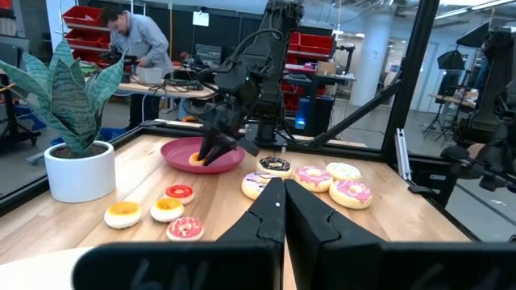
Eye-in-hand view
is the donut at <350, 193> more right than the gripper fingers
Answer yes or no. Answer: Yes
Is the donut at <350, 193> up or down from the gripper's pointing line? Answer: down
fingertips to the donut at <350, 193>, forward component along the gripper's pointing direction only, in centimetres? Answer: 33.6
